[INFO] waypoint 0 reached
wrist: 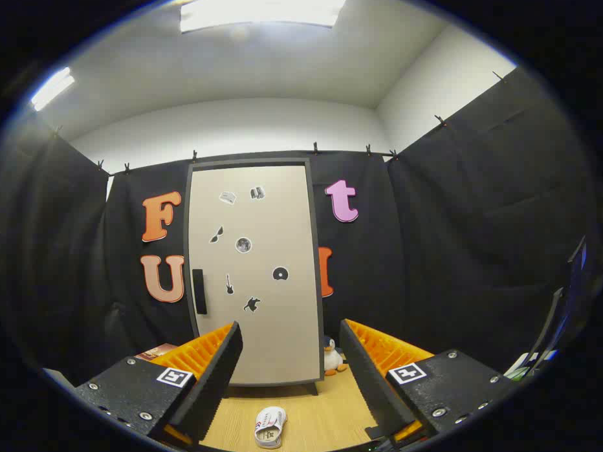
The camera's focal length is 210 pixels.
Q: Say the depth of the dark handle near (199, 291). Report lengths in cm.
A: 49.5 centimetres from the camera.
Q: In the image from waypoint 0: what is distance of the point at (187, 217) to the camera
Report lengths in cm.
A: Approximately 56.9 centimetres.
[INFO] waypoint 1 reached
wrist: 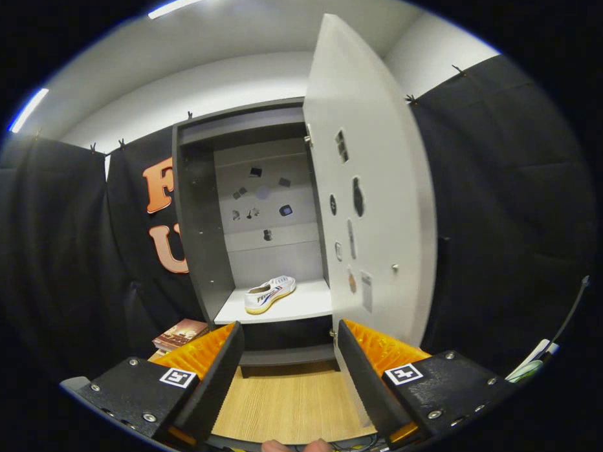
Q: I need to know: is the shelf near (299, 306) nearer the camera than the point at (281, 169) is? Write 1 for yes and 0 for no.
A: 1
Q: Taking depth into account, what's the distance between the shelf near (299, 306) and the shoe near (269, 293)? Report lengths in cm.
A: ~9.7 centimetres
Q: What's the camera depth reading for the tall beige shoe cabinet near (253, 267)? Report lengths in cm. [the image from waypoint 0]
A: It's about 56.3 centimetres away.
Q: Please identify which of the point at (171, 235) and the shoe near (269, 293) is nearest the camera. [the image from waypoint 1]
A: The shoe near (269, 293).
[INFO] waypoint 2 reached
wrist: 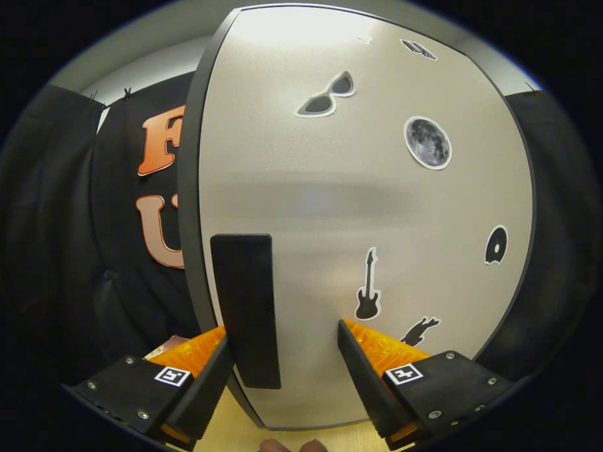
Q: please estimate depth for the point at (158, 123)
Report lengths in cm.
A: Approximately 66.2 centimetres.
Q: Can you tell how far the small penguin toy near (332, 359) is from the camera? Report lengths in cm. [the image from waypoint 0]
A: 69.2 centimetres, roughly.
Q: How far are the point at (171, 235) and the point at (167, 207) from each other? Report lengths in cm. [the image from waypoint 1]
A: About 17.9 centimetres apart.
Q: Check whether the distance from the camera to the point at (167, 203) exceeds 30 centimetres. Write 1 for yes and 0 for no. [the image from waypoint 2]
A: 1
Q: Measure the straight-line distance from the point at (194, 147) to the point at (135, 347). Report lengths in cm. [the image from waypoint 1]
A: It comes to 129.7 centimetres.
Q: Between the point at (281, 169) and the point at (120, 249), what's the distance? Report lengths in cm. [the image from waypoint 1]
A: About 110.9 centimetres, straight-line.
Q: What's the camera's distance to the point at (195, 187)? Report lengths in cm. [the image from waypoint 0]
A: Close to 59.3 centimetres.
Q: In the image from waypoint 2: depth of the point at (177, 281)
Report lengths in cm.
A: About 75.6 centimetres from the camera.
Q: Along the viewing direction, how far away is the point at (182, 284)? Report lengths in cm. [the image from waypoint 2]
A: Somewhere near 75.8 centimetres.
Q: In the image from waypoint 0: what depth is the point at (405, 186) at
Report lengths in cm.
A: Approximately 127.2 centimetres.
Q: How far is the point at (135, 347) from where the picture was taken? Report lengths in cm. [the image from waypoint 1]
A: The camera is 74.7 centimetres from the point at (135, 347).
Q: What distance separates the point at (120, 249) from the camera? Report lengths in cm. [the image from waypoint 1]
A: Depth: 94.0 centimetres.
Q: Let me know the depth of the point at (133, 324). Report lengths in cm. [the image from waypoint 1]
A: Roughly 82.3 centimetres.
